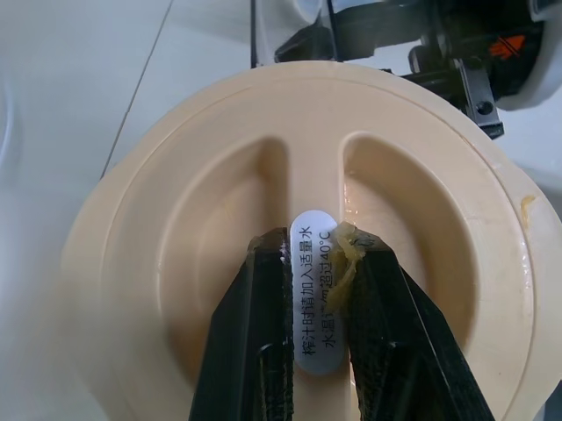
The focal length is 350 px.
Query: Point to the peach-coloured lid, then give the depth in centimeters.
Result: 175,220, 10.0 cm
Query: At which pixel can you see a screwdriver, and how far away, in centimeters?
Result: No screwdriver in this image
